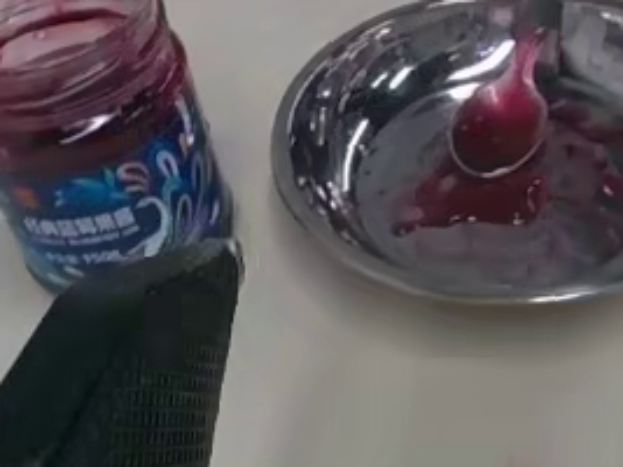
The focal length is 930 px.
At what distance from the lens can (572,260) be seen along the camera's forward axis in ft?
0.78

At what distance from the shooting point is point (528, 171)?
263 mm

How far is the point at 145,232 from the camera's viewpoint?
0.24 m

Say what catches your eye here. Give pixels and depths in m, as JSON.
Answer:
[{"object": "open jam jar", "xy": [85, 120], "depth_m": 0.213}, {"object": "steel dish", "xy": [547, 253], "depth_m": 0.241}]

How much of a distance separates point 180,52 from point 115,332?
16.6cm

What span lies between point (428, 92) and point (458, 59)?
0.051 ft

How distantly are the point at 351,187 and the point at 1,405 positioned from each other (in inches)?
7.94

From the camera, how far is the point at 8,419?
69 millimetres

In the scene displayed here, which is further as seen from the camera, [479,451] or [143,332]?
[479,451]

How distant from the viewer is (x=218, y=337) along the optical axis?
10.0 centimetres

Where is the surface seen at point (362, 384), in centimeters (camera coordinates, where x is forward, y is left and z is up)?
(22.6, -1.3, -3.6)

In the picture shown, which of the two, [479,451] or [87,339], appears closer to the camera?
[87,339]

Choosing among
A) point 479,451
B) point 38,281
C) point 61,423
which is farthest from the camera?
point 38,281

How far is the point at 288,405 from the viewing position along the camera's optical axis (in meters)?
0.23

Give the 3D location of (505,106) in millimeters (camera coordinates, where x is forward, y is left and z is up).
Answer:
(273, -58, 38)

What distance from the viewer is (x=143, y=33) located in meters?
0.22

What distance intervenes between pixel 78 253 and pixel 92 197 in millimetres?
19

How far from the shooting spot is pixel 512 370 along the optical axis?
221mm
